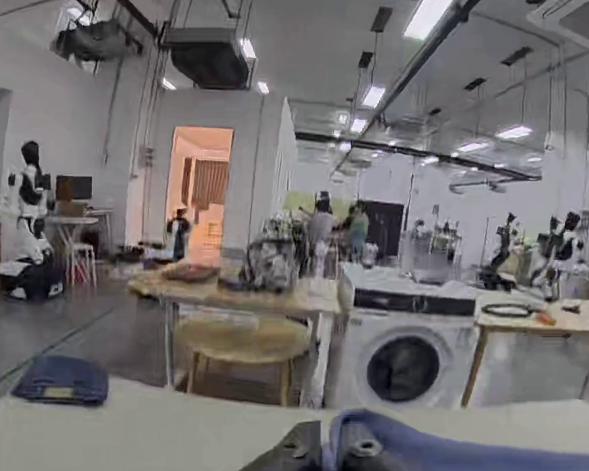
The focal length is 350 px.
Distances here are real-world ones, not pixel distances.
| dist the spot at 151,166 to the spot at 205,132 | 1.2 meters |
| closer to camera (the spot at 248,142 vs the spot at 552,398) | the spot at 552,398 |
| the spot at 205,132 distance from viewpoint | 6.3 meters |
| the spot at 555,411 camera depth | 0.9 meters |
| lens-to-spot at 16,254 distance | 3.0 meters |
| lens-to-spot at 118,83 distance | 5.4 meters |
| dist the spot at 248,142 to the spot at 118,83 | 2.6 meters |
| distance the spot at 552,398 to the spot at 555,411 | 1.6 meters |
